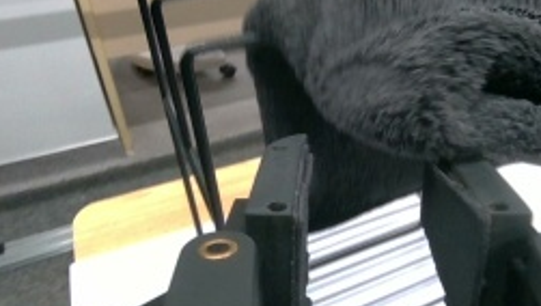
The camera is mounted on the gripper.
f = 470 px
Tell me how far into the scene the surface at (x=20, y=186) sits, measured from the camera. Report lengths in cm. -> 147.0 centimeters from the camera.
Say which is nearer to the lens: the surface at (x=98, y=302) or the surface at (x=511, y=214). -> Should be the surface at (x=511, y=214).
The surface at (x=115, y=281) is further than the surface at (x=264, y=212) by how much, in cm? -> That's about 32.5 centimeters.
